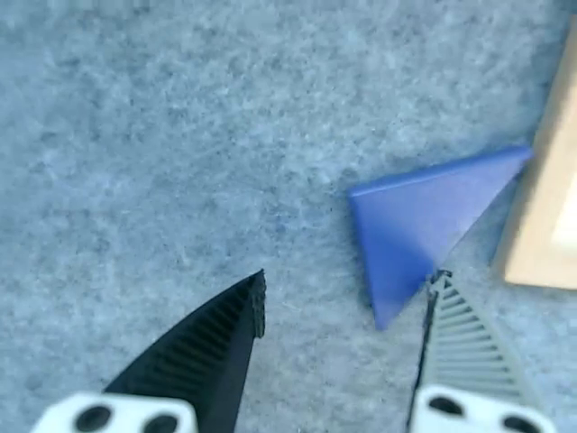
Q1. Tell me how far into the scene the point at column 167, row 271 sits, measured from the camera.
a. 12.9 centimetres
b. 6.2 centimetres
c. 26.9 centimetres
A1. a.

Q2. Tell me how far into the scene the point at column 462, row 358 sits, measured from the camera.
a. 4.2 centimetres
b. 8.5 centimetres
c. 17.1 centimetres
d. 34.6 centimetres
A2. b.

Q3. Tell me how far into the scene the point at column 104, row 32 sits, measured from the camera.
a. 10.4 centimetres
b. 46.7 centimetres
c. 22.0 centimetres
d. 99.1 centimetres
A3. a.

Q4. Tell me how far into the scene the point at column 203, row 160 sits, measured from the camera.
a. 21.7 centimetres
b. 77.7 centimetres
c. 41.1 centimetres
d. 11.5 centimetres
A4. d.

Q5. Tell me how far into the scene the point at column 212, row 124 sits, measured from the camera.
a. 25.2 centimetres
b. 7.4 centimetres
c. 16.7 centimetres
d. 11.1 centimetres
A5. d.

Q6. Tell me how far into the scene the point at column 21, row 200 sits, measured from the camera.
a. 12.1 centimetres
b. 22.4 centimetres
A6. a.

